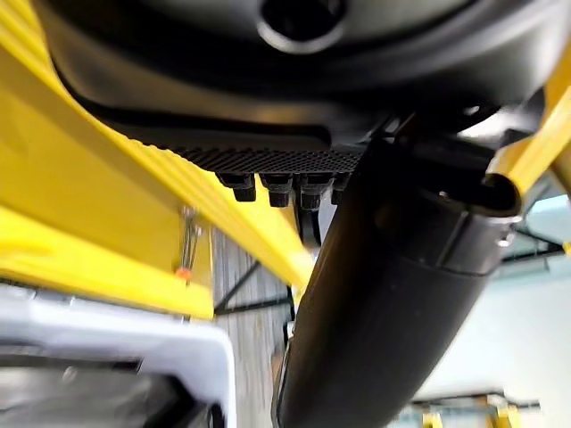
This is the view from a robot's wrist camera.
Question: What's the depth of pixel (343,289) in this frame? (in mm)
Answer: Its depth is about 63 millimeters.

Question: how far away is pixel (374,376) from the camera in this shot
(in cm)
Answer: That's 6.8 centimeters.

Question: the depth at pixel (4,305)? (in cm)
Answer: It's roughly 18.1 centimeters from the lens.

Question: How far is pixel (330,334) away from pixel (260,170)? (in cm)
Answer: They're about 5.8 centimeters apart.

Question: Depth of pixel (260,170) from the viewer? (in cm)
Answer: That's 9.5 centimeters.

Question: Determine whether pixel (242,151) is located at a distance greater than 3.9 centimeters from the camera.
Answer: Yes

